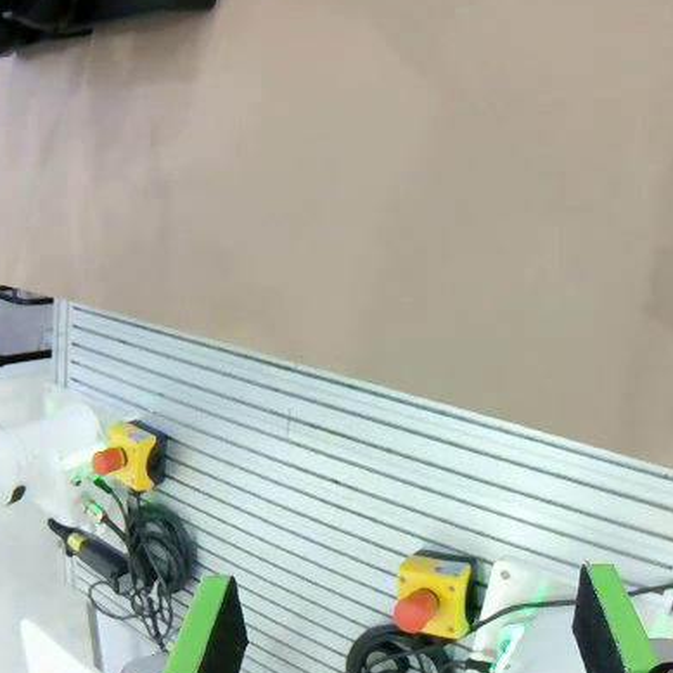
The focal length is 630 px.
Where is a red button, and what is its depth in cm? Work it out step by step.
Location: (417, 608)
Edges: (398, 627), (431, 594)
Apparent size = √((431 - 398)² + (627 - 594)²) = 47 px
Actual size ≈ 4.8 cm
Depth = focal length × actual size / apparent size = 630 × 4.8 / 47 = 64.3 cm
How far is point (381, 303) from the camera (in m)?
0.523
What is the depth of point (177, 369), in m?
0.844
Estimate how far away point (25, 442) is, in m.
0.814
